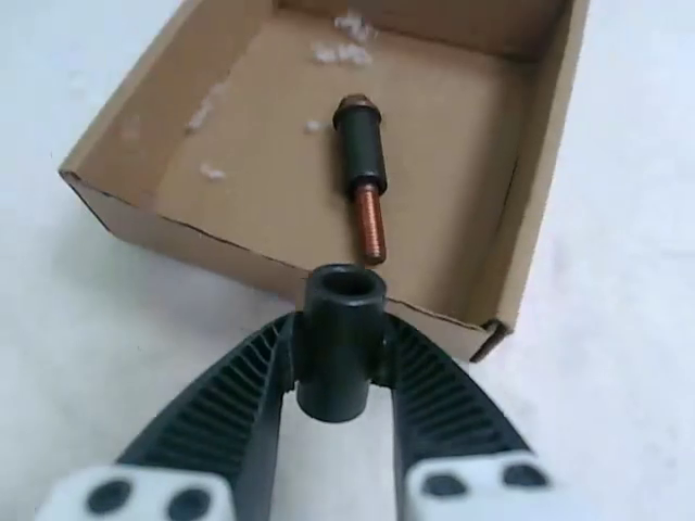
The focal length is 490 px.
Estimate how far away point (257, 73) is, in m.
0.25
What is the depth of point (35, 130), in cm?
23.7
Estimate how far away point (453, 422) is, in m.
0.09
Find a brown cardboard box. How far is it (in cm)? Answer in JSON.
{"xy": [469, 76], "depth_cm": 24.3}
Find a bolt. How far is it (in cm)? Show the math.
Position in the image: (358, 116)
Edges: (345, 181), (385, 177)
Size in pixels = sqrt((385 - 345)^2 + (181 - 177)^2) = 40 px
Physical size: about 1.7 cm
Distance from the camera = focal length * physical size / size in pixels = 490 * 1.7 / 40 = 20.8 cm
